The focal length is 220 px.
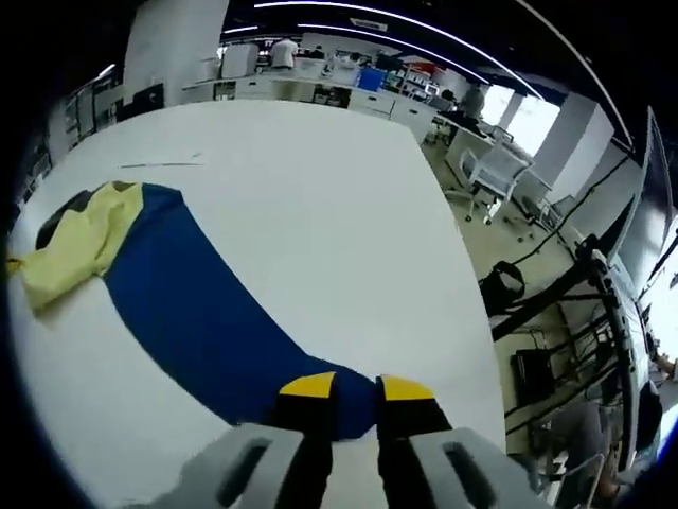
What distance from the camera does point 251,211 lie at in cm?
24.7

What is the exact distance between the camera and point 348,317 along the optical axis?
0.193 metres

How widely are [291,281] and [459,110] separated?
2591 mm

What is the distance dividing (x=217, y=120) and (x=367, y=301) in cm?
65.7

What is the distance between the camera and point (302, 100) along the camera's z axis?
10.401 ft

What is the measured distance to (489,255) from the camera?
5.606 ft

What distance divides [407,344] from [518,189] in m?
2.953

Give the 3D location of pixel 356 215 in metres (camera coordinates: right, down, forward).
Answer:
(0.006, -0.072, 0.284)

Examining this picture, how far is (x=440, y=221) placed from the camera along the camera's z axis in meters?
0.329

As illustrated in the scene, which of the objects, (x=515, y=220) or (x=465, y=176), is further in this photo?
(x=515, y=220)

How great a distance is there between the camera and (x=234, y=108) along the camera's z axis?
21.10 inches

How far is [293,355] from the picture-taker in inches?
6.23

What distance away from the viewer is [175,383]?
4.59 inches

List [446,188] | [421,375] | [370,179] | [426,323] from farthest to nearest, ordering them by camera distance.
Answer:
[446,188] → [370,179] → [426,323] → [421,375]

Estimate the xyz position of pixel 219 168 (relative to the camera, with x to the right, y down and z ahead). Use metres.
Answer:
(-0.218, -0.171, 0.293)

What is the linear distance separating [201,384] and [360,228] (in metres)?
0.235

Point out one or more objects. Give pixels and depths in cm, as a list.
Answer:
- blue sleeve (201, 308): 15.9 cm

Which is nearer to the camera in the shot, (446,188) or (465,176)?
(465,176)
